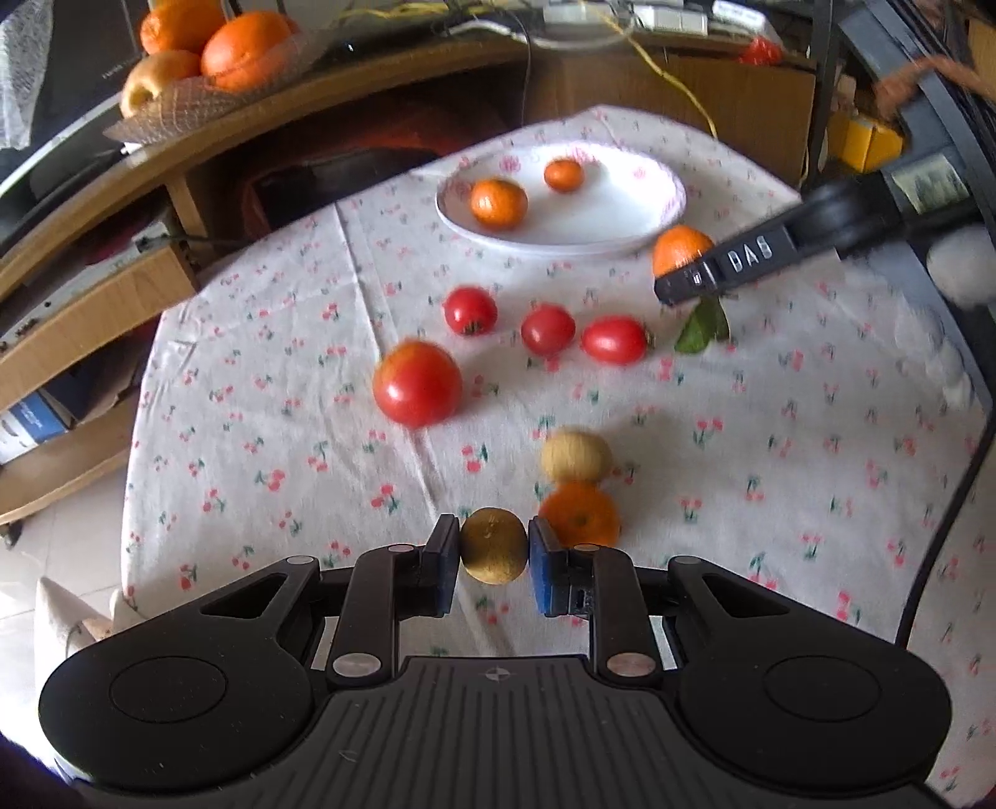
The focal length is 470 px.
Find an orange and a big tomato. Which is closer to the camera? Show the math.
Orange: at (580, 514), depth ≈ 17.1 cm
Big tomato: at (417, 384), depth ≈ 20.7 cm
Comparison: 17.1 < 20.7
Closer: orange
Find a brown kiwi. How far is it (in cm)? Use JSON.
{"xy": [494, 546], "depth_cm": 13.9}
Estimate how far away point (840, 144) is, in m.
0.71
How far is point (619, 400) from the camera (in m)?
0.23
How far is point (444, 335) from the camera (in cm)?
27.2
